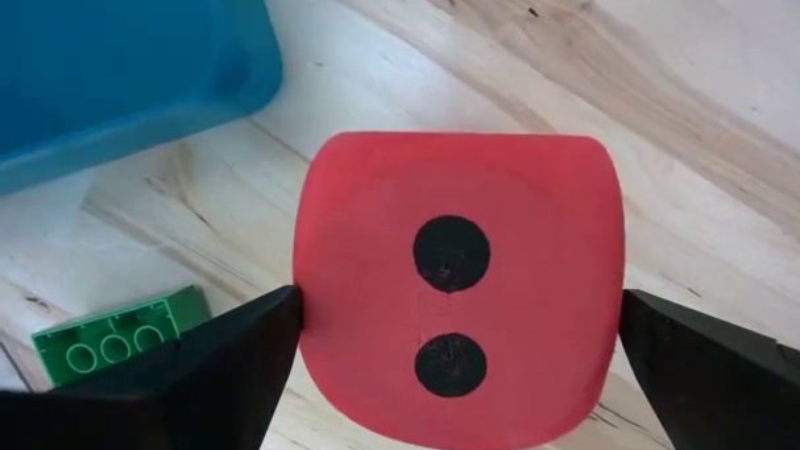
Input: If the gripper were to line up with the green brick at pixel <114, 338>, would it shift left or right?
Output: Left, as far as I can tell.
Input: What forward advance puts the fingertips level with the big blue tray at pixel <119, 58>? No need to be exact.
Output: Still 0.10 m.
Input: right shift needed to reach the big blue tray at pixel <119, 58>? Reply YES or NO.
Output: NO
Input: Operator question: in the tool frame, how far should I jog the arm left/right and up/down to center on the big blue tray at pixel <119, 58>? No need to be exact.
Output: The gripper should go 0.14 m left and 0.06 m up.
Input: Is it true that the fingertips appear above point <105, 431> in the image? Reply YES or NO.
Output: YES.
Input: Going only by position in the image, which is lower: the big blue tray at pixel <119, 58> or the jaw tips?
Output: In the image, the jaw tips appear lower than the big blue tray at pixel <119, 58>.
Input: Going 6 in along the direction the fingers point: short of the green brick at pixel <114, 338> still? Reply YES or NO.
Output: NO
